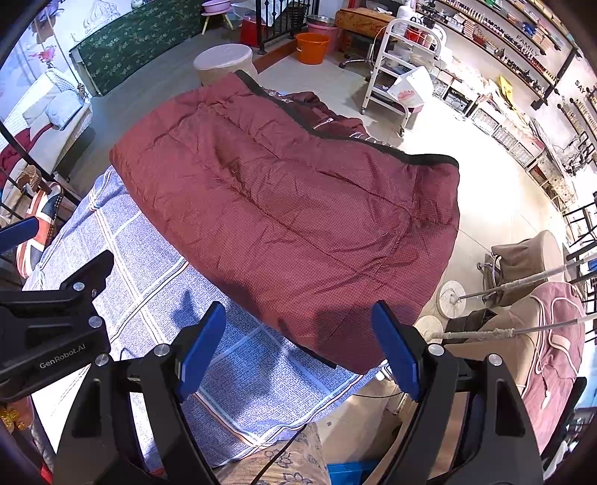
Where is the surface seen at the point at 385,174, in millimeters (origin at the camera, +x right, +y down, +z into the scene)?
(107, -81, 260)

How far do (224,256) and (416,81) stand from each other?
1.37 metres

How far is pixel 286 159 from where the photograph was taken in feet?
0.90

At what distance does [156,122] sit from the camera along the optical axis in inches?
11.41

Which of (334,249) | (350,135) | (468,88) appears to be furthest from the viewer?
(468,88)

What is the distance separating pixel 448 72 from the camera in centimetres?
137.5

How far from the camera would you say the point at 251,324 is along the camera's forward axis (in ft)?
1.13

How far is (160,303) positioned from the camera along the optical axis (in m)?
0.34

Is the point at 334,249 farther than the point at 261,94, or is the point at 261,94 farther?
the point at 261,94

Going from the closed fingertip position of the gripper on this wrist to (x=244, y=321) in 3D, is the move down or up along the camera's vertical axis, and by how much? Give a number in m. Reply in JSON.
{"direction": "down", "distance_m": 0.091}

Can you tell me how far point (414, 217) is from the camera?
0.24m

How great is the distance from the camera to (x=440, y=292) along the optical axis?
1.09 meters

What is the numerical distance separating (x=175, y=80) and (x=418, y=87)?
1.81m

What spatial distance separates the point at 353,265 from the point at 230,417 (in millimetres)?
315

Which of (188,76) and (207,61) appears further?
(188,76)

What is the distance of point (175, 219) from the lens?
0.25 m

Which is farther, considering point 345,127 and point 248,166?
point 345,127

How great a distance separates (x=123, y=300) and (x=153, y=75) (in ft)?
7.39

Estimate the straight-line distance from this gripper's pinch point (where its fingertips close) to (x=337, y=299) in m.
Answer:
0.10

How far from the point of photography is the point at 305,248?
236mm

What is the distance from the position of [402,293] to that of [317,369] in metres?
0.20

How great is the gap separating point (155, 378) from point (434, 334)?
130.2 centimetres

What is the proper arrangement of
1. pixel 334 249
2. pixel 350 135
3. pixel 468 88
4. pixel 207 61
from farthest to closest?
pixel 468 88
pixel 207 61
pixel 350 135
pixel 334 249

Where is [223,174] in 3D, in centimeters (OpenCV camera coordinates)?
(-9.5, -8.3, 27.1)

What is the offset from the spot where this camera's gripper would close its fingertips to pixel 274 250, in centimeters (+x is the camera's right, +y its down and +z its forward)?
(-2.6, -2.6, 10.8)

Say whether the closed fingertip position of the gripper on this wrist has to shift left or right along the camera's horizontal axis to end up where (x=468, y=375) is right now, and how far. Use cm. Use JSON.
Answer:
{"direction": "right", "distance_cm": 6.3}

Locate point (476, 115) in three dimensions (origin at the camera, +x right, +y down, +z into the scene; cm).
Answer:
(183.6, -130.1, 157.6)
